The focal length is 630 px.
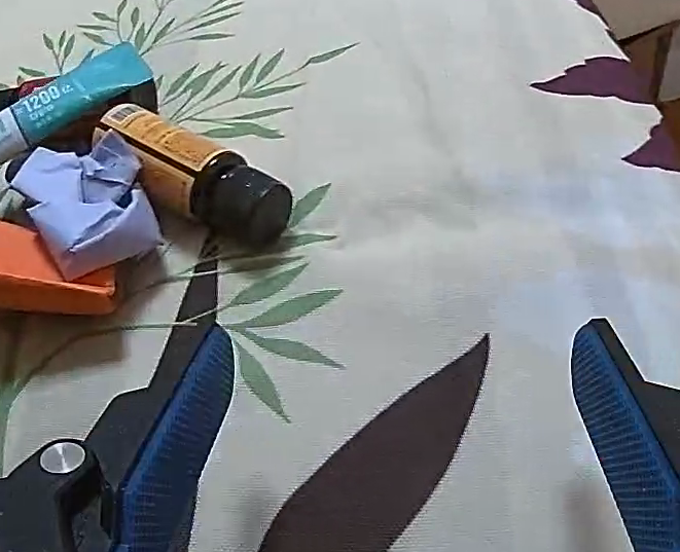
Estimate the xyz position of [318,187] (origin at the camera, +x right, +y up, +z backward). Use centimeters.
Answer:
(-0.7, 2.7, -19.1)

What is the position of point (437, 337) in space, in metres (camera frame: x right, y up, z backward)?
(0.024, -0.016, -0.157)

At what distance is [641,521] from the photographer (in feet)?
0.259

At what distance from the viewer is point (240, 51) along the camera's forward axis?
0.242 m

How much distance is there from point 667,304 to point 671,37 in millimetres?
1005

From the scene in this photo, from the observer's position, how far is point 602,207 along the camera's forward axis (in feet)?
0.576

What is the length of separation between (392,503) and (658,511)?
7.0 centimetres

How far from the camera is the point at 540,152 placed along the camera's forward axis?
0.625 ft

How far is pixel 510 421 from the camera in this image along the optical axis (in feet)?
0.467

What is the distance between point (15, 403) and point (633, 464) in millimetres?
150

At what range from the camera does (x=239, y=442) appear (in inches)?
5.75

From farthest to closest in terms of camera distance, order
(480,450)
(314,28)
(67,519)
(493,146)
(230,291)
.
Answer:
(314,28)
(493,146)
(230,291)
(480,450)
(67,519)

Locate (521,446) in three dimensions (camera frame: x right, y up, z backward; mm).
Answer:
(40, -40, -138)

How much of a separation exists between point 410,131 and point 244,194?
65mm

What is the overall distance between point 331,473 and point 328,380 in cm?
2.4

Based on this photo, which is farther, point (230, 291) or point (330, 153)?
point (330, 153)

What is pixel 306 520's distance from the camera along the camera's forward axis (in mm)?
134

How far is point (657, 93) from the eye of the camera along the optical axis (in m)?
1.043

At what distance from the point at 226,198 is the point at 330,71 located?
0.271 feet

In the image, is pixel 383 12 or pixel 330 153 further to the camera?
pixel 383 12

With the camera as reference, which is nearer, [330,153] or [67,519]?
[67,519]

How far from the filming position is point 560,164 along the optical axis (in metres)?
0.187

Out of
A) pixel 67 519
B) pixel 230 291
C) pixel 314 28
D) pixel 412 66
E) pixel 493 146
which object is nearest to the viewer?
pixel 67 519
